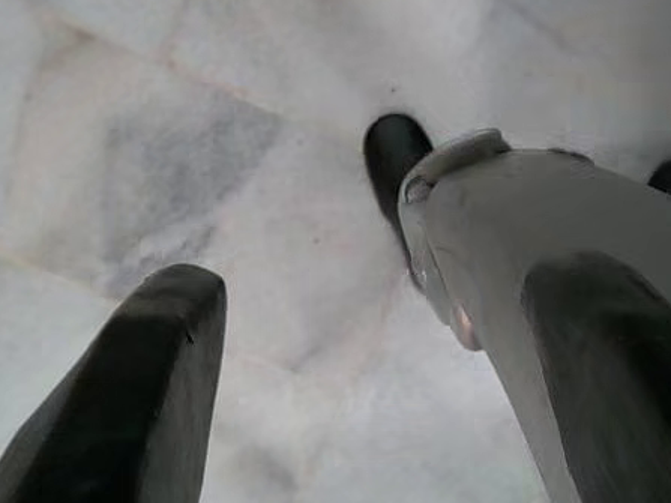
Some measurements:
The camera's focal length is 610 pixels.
The actual distance between the point at (385, 422) and the point at (123, 281) is close to 32 cm.
The distance separating the point at (87, 27) and the point at (401, 406) is roughly 50 cm.
From where the picture was taken, the point at (401, 406) is about 66 cm away.
The camera sees the point at (131, 12) at a depth of 58 cm.
The camera sees the point at (87, 192) at a depth of 61 cm.
In camera coordinates, the point at (129, 32) has a depth of 58 cm.
By my estimate, the point at (123, 281) is 63 cm from the camera.
The point at (385, 422) sits 66 cm from the camera.
